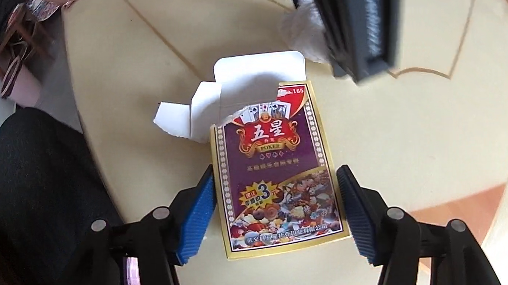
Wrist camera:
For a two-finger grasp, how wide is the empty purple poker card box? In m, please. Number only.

0.054

